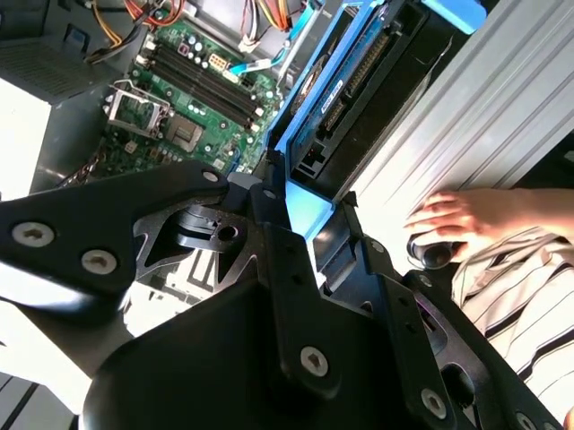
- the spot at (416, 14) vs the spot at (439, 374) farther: the spot at (416, 14)
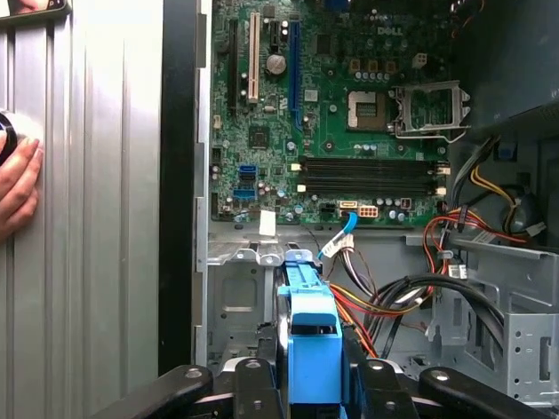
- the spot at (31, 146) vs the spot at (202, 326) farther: the spot at (31, 146)
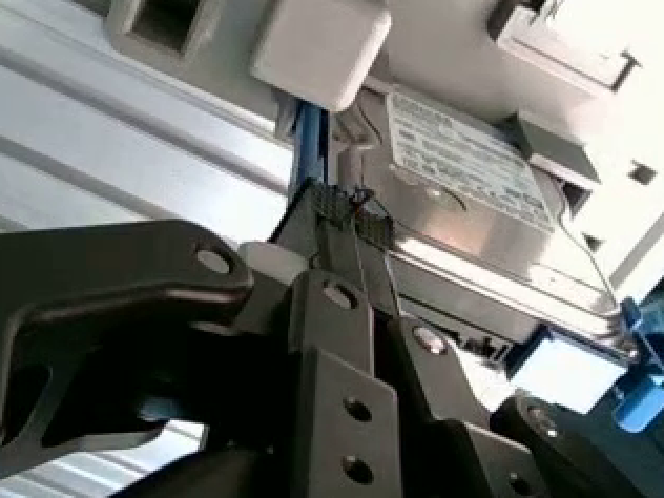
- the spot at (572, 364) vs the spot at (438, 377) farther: the spot at (572, 364)
